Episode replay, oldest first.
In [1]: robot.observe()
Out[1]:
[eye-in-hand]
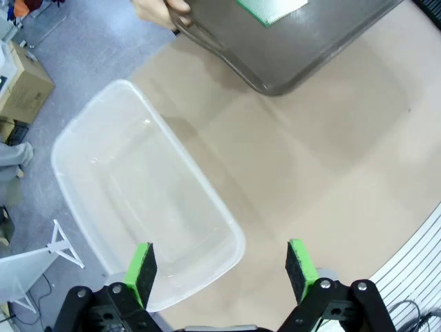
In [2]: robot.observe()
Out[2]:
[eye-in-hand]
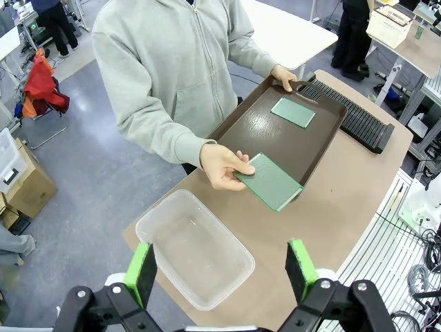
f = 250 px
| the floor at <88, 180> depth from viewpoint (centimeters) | 188.9 |
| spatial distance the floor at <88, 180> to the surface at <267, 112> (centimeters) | 168.9 |
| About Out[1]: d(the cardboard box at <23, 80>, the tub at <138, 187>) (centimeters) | 159.7 |
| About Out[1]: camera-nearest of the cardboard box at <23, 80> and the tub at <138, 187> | tub |
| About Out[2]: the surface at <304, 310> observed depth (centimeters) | 8.5 |
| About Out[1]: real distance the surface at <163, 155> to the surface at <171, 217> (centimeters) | 11.1 |
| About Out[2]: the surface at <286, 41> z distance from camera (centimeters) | 130.2 |
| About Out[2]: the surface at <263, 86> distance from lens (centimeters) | 84.3 |
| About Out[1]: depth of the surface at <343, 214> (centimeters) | 38.5 |
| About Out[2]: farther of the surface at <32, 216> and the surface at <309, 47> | surface at <32, 216> |
